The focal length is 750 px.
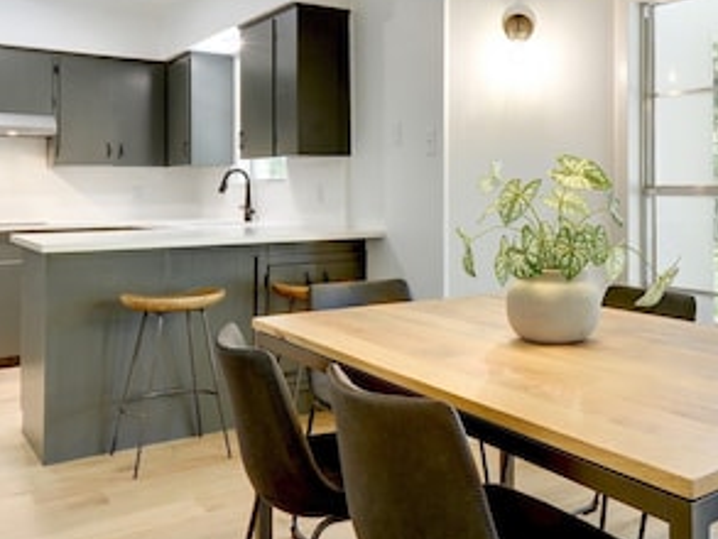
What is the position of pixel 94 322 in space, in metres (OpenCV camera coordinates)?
(-1.10, 0.20, 3.65)

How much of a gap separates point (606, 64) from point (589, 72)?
91 mm

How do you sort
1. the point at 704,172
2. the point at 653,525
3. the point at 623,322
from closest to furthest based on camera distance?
the point at 623,322 → the point at 653,525 → the point at 704,172

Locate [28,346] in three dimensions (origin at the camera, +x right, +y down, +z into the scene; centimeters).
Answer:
(-144, 32, 391)

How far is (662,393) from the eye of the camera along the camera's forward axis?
1364mm

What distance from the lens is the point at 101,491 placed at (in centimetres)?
334

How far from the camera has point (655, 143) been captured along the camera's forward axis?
3.36 meters

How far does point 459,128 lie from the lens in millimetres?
3500

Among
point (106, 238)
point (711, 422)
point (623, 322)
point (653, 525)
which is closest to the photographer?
point (711, 422)

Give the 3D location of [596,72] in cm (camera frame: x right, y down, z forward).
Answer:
(114, -95, 342)

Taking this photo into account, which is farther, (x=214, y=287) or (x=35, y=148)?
(x=35, y=148)

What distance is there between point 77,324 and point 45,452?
535 mm

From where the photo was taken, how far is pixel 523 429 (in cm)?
126

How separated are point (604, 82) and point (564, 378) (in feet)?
7.63

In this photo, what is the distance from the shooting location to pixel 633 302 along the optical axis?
249 centimetres

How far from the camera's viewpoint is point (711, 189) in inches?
122

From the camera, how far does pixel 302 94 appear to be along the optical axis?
13.5 ft

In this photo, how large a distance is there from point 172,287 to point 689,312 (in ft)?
7.80

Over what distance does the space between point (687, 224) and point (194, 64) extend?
378 cm

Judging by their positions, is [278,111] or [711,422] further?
[278,111]

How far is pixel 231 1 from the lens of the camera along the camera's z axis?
4.83 meters

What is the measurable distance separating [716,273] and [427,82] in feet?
5.35
